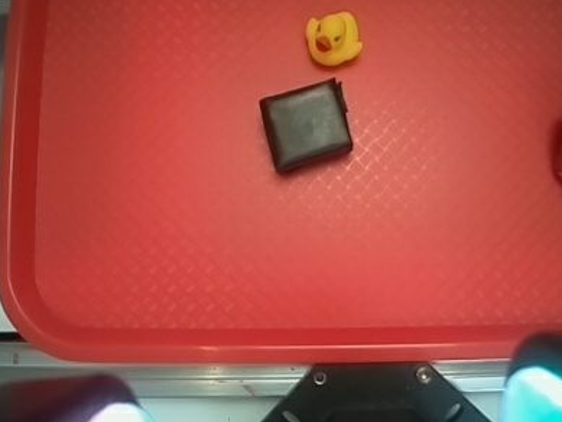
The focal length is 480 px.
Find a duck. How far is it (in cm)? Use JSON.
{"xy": [334, 44], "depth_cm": 27.9}
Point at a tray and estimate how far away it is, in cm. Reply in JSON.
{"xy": [153, 242], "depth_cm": 28.8}
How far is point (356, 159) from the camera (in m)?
0.295
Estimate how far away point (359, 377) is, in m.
0.266
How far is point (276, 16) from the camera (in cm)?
30.0
